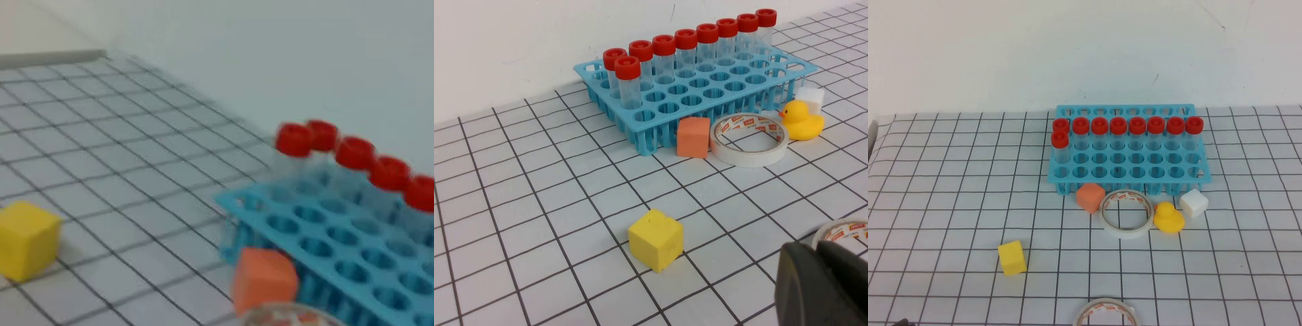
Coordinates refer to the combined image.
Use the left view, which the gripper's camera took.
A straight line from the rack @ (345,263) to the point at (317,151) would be 10.4 centimetres long.
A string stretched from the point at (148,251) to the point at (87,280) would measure 5.2 centimetres.
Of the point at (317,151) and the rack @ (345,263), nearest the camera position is the rack @ (345,263).
